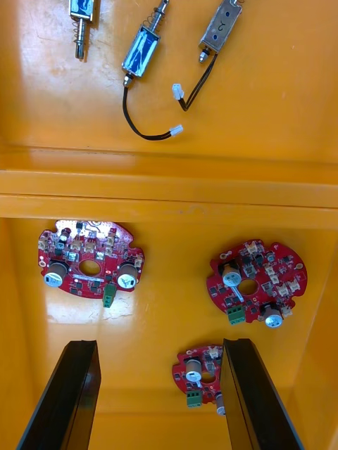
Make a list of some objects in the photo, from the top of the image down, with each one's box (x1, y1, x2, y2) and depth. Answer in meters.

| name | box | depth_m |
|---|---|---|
| red circuit board | [38, 220, 144, 299] | 0.236 |
| red circuit board | [206, 240, 307, 323] | 0.253 |
| red circuit board | [173, 345, 223, 404] | 0.291 |

